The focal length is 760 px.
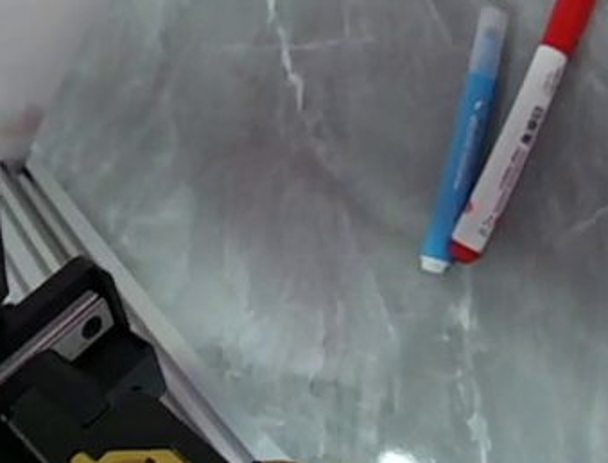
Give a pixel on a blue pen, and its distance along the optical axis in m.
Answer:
(467,137), 0.361 m

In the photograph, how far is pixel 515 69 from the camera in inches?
14.25

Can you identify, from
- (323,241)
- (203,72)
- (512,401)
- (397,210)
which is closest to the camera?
(512,401)

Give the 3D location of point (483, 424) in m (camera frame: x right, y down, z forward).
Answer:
(0.084, 0.090, 0.334)

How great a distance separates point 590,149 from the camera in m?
0.328

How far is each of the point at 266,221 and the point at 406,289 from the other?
0.109 meters

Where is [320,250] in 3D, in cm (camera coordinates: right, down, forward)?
(0.9, 1.0, 42.0)

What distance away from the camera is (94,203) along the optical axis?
22.65 inches

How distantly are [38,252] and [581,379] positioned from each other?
45.3 centimetres

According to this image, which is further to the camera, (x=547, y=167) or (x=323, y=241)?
(x=323, y=241)

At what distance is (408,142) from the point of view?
0.397m

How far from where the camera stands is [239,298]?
451 mm

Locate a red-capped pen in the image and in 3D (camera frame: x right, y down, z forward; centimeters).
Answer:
(529, 119), at (10.6, -4.9, 33.8)

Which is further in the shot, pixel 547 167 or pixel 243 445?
pixel 243 445

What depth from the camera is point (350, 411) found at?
384 millimetres

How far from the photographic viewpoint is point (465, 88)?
1.197ft

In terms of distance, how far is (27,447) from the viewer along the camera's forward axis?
0.138 metres

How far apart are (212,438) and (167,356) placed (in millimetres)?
68

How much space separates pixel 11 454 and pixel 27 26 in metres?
0.607
